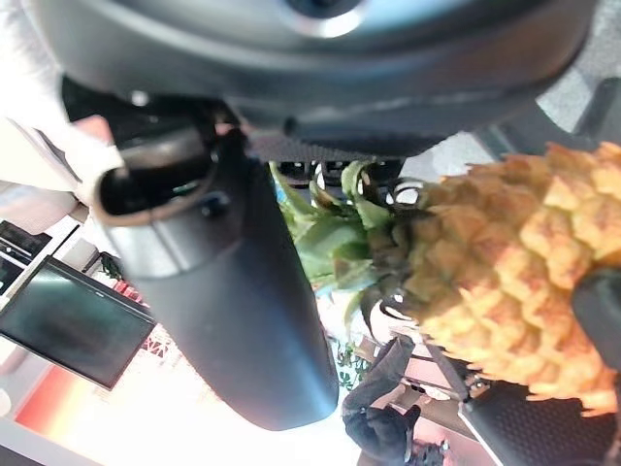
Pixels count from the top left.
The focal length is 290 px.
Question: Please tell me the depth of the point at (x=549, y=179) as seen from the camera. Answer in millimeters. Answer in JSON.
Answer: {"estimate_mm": 109}

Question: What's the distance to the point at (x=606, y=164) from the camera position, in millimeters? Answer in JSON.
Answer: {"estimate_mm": 106}

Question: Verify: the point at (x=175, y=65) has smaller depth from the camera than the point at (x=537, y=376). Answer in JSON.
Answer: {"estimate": true}

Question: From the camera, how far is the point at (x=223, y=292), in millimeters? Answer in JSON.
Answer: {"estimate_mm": 60}

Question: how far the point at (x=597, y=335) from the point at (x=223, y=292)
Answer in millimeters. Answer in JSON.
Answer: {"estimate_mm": 126}

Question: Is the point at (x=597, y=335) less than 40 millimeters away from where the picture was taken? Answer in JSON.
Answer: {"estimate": false}

